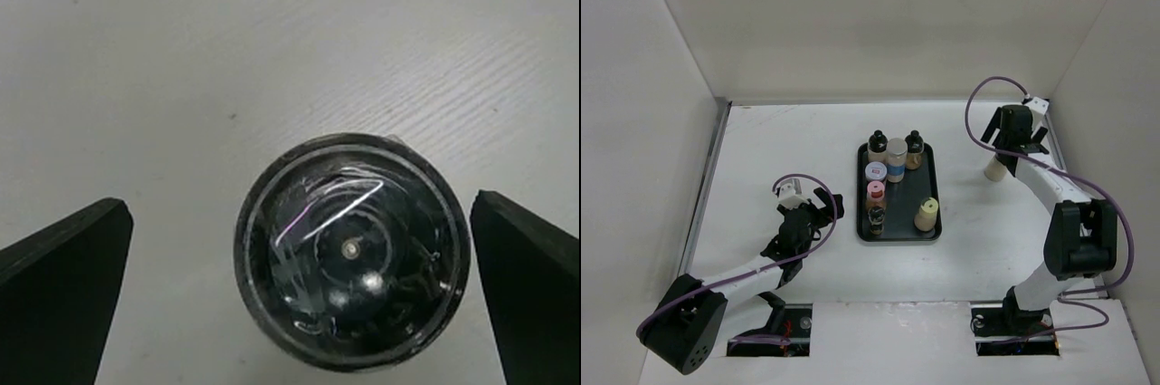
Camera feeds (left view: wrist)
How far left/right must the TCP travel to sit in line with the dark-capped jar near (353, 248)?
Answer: Right: 14 millimetres.
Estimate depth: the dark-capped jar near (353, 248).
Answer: Roughly 155 millimetres.
